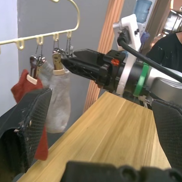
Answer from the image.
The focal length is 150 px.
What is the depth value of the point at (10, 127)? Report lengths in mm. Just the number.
62
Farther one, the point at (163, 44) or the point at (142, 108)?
point at (163, 44)
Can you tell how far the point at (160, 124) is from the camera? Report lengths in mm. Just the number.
97
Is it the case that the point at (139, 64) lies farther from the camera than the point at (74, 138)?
No.
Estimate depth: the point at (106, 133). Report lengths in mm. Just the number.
494
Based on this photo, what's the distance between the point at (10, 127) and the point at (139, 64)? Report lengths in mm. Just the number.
203
